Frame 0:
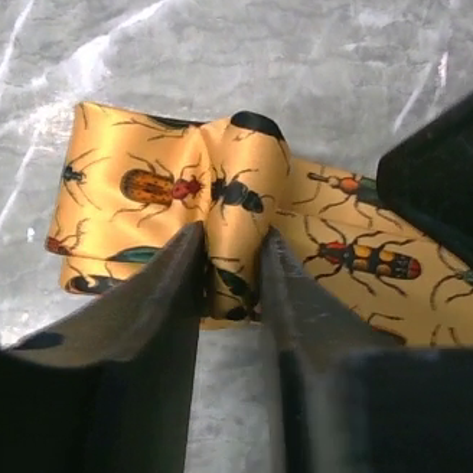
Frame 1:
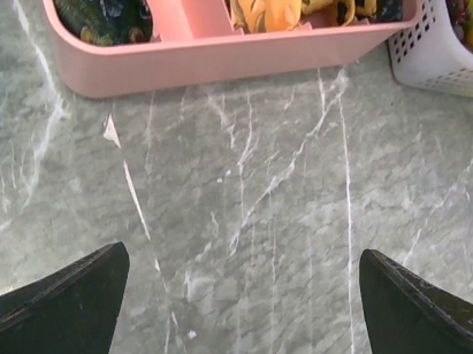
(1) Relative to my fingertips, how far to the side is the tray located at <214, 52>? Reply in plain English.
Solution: It comes to 2.8 centimeters left.
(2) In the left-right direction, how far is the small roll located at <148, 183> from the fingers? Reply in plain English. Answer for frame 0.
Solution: 2.3 centimeters left, more or less.
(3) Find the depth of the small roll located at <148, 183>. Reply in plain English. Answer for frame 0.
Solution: I'd estimate 15.1 centimeters.
